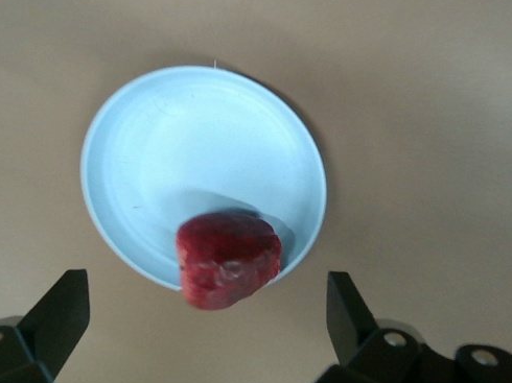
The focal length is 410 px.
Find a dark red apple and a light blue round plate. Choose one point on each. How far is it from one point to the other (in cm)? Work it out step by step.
Dark red apple: at (228, 252), depth ≈ 30.3 cm
Light blue round plate: at (189, 142), depth ≈ 32.8 cm
Offset across the image ≈ 8.8 cm
Depth offset = 32.8 − 30.3 = 2.5 cm
Total distance = √(offset across the image² + depth offset²) = √(8.8² + 2.5²) = 9.1 cm
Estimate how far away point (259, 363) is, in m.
0.392
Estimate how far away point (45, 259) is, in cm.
39.4
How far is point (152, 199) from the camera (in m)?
0.351
